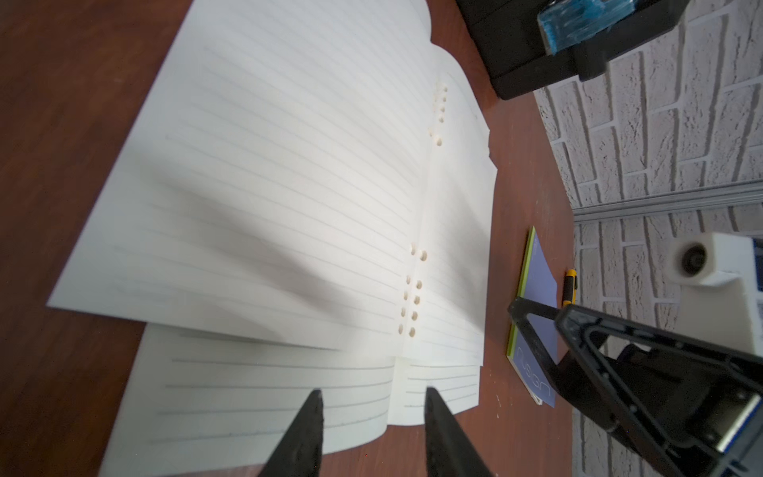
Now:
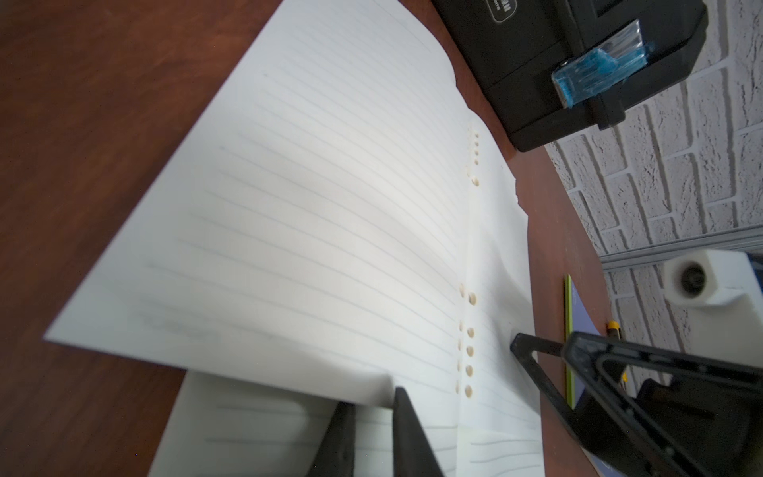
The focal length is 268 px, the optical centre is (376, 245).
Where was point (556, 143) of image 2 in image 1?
[545, 89]
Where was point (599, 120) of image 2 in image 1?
[580, 71]
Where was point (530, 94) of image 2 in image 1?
[515, 35]
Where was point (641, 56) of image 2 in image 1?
[630, 1]
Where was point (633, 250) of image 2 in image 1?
[605, 204]
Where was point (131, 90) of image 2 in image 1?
[62, 39]
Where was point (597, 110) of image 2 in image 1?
[579, 60]
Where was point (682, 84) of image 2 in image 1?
[679, 31]
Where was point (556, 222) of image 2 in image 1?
[530, 175]
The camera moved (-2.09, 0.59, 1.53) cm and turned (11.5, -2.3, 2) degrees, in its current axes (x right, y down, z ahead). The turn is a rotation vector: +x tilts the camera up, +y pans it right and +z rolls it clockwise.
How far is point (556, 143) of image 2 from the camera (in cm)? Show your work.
Same point in image 1: (545, 89)
Lens distortion: small, but non-square pixels can throw off triangulation
Depth by eye: about 58.6 cm
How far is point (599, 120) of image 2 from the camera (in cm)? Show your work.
Same point in image 1: (580, 71)
Lens distortion: small, but non-square pixels can throw off triangulation
Depth by eye: about 31.3 cm
